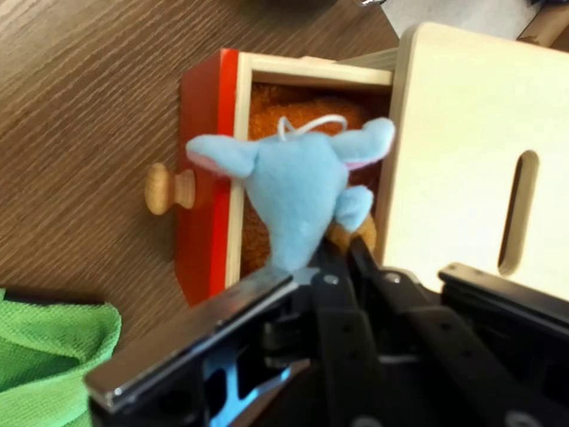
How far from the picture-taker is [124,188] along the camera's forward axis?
0.790 ft

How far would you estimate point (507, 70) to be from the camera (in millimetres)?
182

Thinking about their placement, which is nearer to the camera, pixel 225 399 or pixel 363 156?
pixel 225 399

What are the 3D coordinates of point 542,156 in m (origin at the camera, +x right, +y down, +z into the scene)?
(0.116, -0.025, 0.200)

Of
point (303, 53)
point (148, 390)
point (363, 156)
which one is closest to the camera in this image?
point (148, 390)

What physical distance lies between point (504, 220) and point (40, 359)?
24.9 centimetres

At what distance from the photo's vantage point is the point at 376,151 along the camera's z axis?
0.151m

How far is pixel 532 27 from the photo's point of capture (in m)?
1.173

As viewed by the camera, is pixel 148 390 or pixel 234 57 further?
pixel 234 57

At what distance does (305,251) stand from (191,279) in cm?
8.2

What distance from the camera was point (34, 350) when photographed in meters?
0.234

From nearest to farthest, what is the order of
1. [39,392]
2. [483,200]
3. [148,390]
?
1. [148,390]
2. [483,200]
3. [39,392]

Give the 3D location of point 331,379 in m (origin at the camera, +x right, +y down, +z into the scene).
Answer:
(0.009, 0.032, 0.084)

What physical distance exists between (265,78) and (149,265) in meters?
0.141

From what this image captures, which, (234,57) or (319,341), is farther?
(234,57)

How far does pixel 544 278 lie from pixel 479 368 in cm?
15.8

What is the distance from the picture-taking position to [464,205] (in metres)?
0.188

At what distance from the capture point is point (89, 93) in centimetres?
22.3

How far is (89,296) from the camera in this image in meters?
0.246

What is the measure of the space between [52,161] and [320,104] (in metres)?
0.141

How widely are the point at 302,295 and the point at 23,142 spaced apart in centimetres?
17.7

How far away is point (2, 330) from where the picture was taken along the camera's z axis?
21.5cm

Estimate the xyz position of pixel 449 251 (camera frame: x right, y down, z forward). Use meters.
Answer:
(0.071, 0.016, 0.190)
